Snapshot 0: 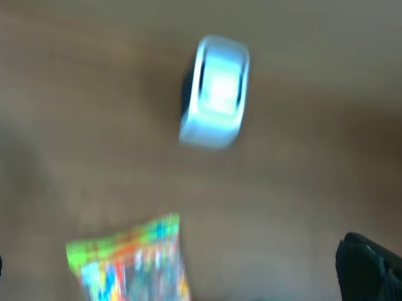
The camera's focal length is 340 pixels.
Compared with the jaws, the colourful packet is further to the left in the image.
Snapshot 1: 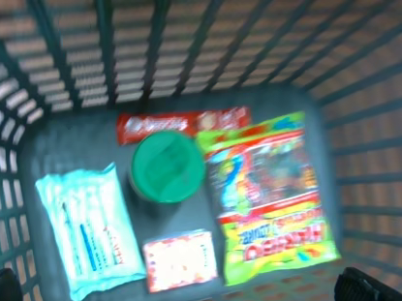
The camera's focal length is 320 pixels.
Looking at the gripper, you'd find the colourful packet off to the right in this shot.
